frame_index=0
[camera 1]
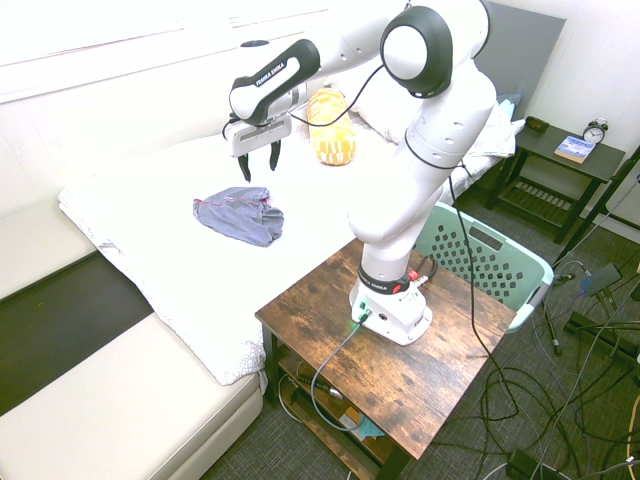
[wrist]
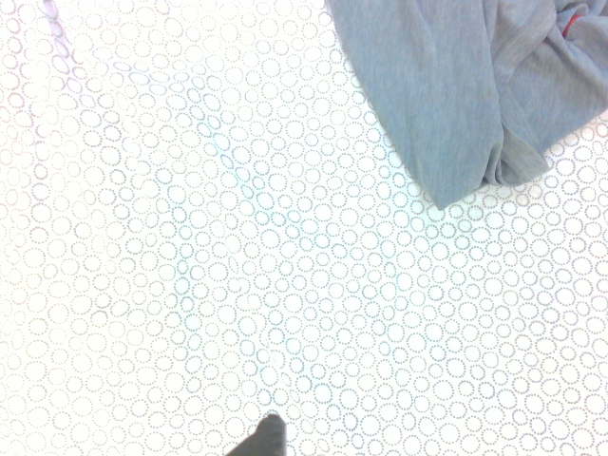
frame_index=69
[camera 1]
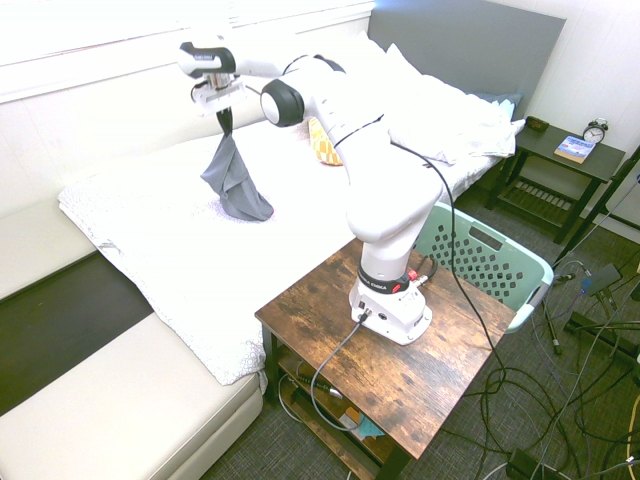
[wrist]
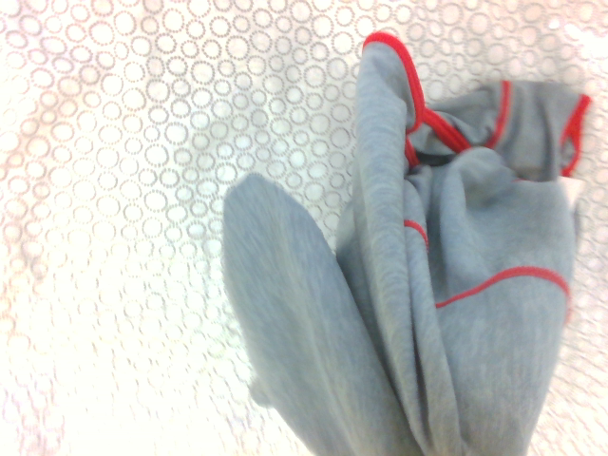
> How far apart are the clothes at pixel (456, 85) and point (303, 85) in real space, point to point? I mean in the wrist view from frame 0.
It comes to 4.7 in.
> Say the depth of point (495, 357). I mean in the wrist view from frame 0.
The depth is 18.2 in.
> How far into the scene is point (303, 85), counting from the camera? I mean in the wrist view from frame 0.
Roughly 18.3 in from the viewpoint.
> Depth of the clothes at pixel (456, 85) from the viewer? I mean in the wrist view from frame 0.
Somewhere near 17.4 in.
